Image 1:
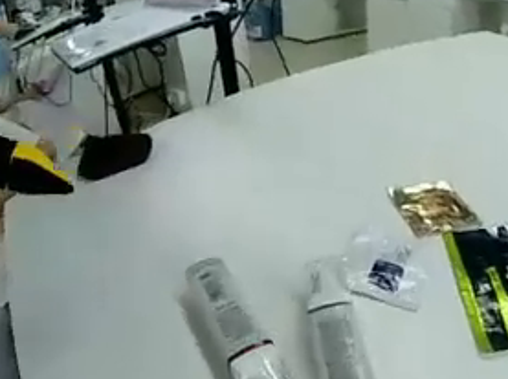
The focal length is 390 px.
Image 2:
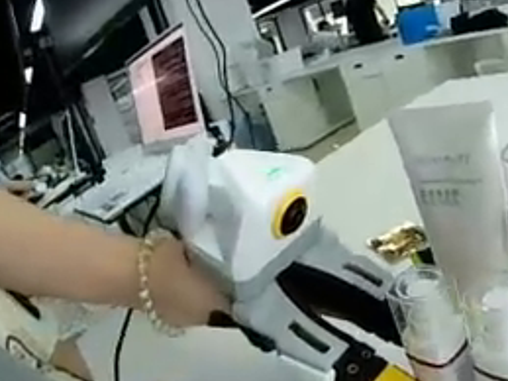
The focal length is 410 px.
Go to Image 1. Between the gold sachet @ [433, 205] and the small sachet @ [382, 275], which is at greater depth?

It's the gold sachet.

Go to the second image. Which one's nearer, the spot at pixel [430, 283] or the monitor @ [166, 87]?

It's the spot at pixel [430, 283].

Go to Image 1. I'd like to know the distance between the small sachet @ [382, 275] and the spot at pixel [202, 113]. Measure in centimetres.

My estimate is 39.0 cm.

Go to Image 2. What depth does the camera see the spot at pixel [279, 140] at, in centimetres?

404.3 cm, roughly.

